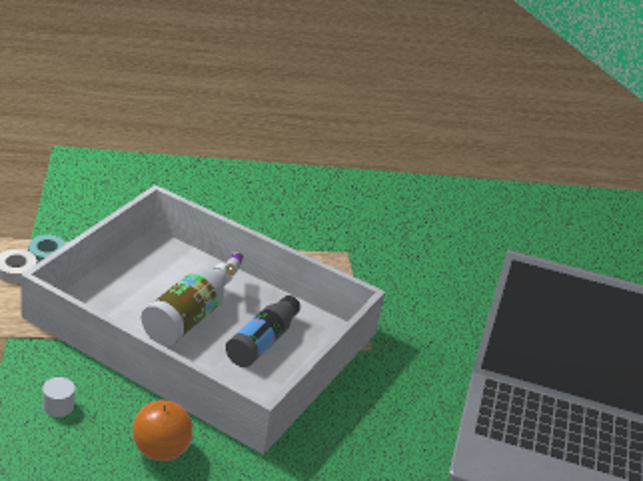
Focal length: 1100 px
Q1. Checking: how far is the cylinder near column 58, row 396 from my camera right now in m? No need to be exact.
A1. 1.3 m

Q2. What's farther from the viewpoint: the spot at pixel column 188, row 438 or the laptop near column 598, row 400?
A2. the laptop near column 598, row 400

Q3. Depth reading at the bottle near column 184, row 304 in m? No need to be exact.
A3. 1.5 m

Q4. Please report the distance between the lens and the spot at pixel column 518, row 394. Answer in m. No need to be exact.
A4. 1.5 m

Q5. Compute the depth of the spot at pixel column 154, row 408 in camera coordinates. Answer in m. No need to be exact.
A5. 1.3 m

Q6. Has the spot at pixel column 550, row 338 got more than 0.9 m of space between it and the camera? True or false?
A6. true

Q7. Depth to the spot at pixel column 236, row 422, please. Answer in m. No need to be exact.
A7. 1.4 m

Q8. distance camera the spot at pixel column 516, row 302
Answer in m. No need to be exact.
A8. 1.5 m

